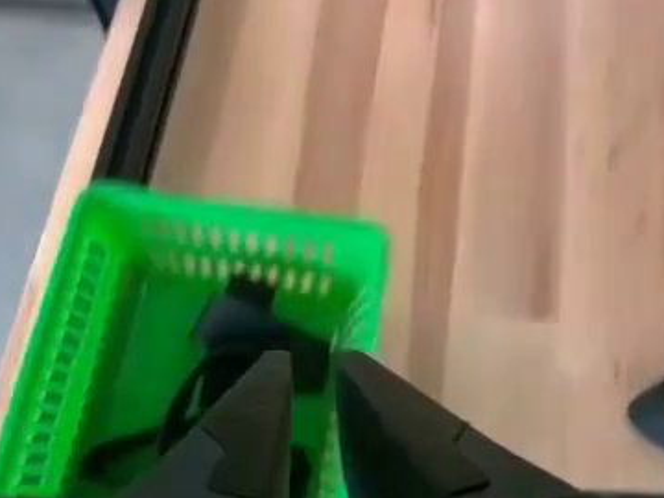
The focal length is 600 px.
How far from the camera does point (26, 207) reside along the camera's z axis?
1192 millimetres

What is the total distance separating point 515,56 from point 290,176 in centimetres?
12.3

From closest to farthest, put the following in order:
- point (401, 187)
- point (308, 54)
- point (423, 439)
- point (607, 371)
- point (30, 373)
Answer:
1. point (423, 439)
2. point (30, 373)
3. point (607, 371)
4. point (401, 187)
5. point (308, 54)

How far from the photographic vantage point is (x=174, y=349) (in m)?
0.24

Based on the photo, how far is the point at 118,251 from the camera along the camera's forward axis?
9.04 inches

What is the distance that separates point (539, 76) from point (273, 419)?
0.26 metres

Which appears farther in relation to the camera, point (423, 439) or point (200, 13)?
point (200, 13)

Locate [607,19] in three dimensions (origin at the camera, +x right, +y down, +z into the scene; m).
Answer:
(0.131, -0.110, 0.306)

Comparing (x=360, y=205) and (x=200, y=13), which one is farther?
(x=200, y=13)

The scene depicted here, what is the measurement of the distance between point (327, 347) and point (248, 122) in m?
0.12

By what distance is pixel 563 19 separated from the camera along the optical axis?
1.006 ft

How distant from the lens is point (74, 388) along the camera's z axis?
0.21m

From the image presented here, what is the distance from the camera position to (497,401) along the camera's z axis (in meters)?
0.24

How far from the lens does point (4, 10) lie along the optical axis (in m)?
1.39

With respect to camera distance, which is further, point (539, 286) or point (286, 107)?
point (286, 107)

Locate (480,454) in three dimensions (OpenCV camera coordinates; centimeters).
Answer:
(1.7, 2.3, 6.8)

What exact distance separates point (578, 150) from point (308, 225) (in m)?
0.14

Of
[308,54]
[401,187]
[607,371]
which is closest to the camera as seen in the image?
[607,371]

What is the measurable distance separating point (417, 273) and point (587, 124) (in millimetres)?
106

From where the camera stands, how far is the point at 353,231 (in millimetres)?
204

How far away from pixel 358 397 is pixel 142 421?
0.551 ft

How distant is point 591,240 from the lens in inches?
10.40

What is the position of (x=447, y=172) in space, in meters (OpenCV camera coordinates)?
(0.050, -0.034, 0.276)
